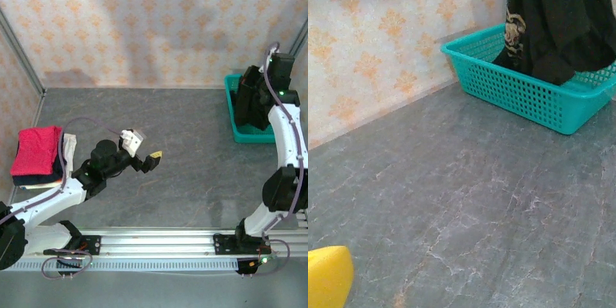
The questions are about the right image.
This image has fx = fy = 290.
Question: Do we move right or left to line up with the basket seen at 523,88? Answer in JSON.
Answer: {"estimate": "right"}

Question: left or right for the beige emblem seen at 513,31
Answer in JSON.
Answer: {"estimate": "right"}

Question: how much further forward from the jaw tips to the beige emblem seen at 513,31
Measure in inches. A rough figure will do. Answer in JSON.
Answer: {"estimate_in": 17}

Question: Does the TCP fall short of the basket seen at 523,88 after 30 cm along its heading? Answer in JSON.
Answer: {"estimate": true}

